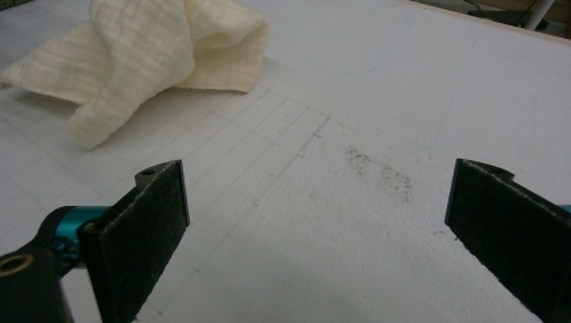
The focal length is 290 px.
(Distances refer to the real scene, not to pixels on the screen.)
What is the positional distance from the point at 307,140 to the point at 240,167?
0.170 feet

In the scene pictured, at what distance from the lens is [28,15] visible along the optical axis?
32.7cm

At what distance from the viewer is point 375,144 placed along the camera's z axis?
0.679 feet

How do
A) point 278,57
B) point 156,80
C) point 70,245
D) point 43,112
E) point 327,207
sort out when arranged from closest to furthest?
point 70,245, point 327,207, point 156,80, point 43,112, point 278,57

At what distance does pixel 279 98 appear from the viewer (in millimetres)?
239

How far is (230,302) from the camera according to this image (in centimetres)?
13.6

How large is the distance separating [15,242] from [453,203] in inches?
7.94

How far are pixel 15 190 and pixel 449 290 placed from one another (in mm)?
248

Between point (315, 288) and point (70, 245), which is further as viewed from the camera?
point (315, 288)

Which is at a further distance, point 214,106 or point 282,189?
point 214,106

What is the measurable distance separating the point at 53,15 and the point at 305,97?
0.315 m

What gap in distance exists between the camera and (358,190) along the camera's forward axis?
181mm

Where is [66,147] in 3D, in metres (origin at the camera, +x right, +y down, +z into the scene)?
(-0.149, -0.009, 0.198)

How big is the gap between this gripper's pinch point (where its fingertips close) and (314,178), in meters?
0.075

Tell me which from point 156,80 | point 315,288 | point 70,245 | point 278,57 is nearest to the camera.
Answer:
point 70,245

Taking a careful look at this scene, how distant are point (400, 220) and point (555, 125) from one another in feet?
0.549

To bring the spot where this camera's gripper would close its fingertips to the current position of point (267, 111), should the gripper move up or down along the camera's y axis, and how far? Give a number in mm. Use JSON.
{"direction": "up", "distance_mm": 45}

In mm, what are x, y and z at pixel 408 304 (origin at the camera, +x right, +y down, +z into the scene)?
(58, 68, 138)

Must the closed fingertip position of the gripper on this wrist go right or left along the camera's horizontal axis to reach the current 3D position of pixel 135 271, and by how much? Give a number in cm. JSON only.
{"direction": "left", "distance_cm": 4.3}

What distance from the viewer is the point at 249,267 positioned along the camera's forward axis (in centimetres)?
14.8

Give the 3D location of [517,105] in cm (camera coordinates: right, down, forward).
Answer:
(19.4, -4.6, 24.2)

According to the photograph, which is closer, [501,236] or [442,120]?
[501,236]

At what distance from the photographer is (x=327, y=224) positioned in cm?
16.5

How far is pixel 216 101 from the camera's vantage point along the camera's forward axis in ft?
0.769

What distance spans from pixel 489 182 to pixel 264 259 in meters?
0.108

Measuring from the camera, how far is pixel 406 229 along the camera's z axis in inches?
6.45

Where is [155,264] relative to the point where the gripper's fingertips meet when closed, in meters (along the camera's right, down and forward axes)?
(-0.043, 0.020, -0.036)
